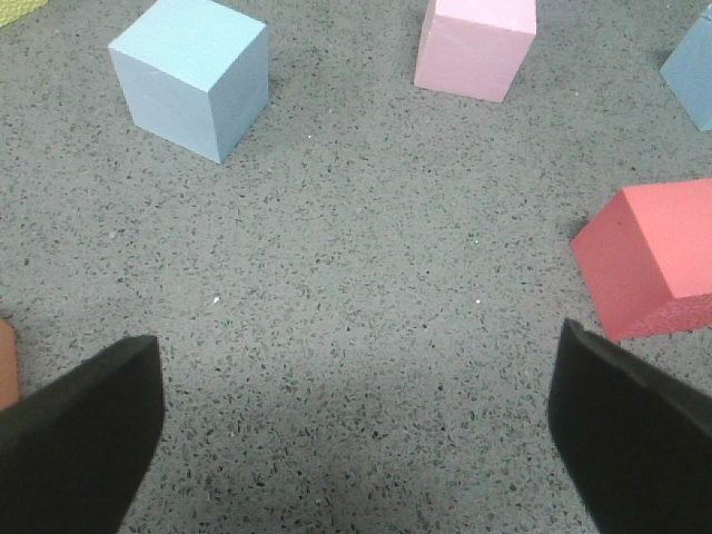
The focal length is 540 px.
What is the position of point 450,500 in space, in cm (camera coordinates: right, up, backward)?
(4.3, -11.8, -25.2)

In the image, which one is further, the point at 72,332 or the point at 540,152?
the point at 540,152

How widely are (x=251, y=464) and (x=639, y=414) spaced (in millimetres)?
208

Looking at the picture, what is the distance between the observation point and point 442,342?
289mm

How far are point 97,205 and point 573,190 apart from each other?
28.5cm

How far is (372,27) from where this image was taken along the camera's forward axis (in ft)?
1.318

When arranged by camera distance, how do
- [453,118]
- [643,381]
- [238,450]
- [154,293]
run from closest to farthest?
1. [643,381]
2. [238,450]
3. [154,293]
4. [453,118]

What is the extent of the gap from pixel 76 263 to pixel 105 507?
0.778 feet

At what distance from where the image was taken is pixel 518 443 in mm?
268

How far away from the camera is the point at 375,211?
1.064 feet

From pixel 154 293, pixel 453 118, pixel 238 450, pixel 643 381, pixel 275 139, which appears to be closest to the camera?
pixel 643 381

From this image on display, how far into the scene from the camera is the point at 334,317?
289 millimetres

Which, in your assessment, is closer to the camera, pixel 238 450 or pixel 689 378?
pixel 238 450

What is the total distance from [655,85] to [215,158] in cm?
32.2

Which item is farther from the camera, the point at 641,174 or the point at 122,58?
the point at 641,174

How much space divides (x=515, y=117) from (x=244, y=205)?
194 millimetres

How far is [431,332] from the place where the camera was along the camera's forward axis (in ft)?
0.954

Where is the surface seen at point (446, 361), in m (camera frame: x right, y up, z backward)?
(0.047, -0.062, -0.284)

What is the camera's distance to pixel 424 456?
0.852 feet

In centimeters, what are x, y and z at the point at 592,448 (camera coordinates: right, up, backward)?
(3.7, -3.3, -8.7)

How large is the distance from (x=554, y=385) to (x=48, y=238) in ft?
0.915

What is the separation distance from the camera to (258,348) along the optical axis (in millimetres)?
276

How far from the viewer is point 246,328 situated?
0.919 feet
